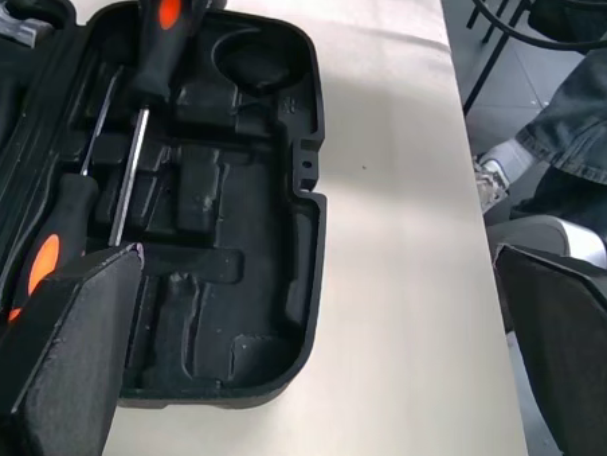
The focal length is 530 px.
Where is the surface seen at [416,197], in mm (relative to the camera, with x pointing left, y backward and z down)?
(-65, -309, -18)

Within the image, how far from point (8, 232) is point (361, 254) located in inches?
6.59

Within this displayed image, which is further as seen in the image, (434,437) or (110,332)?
(434,437)

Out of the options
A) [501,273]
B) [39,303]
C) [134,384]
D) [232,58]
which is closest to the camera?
[39,303]

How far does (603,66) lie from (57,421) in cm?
103.3

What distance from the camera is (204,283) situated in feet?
0.774

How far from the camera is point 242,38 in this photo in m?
0.334

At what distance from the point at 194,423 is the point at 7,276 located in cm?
9.9

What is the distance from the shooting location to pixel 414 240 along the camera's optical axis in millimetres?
290

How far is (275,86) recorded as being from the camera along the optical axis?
0.317 meters

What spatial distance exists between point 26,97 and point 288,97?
140 mm

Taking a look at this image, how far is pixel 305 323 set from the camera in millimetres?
229

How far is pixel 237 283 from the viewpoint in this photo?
0.240m

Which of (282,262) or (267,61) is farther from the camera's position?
(267,61)

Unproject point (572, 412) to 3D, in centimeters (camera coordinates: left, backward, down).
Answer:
(-4.0, -8.0, 2.7)

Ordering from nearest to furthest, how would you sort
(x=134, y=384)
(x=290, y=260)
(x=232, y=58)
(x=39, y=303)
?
(x=39, y=303), (x=134, y=384), (x=290, y=260), (x=232, y=58)

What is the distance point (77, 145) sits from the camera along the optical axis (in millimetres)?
257

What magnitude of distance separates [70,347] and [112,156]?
0.208 meters

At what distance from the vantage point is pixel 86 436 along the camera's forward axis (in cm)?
7.3

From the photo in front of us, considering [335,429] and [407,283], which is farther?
[407,283]

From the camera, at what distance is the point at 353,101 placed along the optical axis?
346 millimetres

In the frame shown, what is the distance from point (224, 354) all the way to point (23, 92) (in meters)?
0.178

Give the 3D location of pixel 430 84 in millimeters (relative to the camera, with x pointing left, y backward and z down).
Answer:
(-87, -372, -99)
